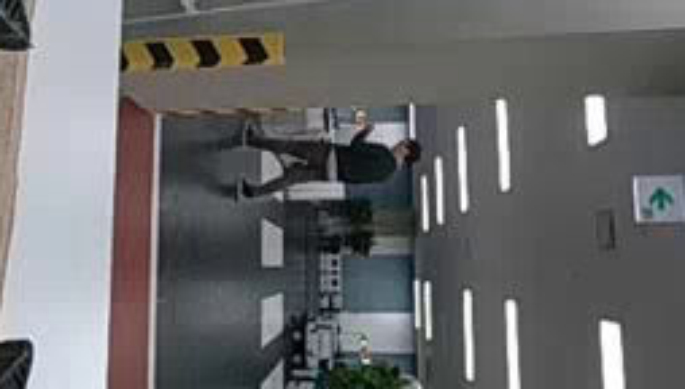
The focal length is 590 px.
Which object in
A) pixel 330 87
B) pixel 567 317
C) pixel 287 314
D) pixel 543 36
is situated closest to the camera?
pixel 543 36

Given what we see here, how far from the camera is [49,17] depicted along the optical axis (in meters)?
0.47

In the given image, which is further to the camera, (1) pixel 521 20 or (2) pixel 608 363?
(2) pixel 608 363

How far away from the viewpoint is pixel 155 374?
3.14 metres

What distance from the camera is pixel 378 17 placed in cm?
220.0

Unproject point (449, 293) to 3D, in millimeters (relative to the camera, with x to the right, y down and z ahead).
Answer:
(1475, 1407, 8647)

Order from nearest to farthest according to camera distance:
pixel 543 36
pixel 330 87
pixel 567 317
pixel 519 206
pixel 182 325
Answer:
pixel 543 36, pixel 330 87, pixel 182 325, pixel 567 317, pixel 519 206

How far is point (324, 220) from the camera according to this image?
9550mm

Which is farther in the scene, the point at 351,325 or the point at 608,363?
the point at 351,325

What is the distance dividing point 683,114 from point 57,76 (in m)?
3.28

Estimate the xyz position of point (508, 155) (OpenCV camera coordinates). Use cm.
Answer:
(169.4, -40.9, 639.8)

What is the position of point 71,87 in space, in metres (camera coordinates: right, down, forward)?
(-0.248, -0.098, 0.507)

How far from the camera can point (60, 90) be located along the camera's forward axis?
48.5 centimetres

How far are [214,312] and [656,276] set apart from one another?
115.13 inches

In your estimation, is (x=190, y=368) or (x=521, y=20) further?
(x=190, y=368)

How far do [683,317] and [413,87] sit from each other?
180.8 cm

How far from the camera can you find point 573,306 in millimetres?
4651

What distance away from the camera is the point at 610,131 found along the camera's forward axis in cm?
396.8

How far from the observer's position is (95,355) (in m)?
0.55

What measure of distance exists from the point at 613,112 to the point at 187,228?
281.8cm

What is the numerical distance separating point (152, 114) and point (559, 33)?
2022mm

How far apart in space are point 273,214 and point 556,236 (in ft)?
12.02

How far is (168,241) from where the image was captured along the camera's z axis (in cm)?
340.4
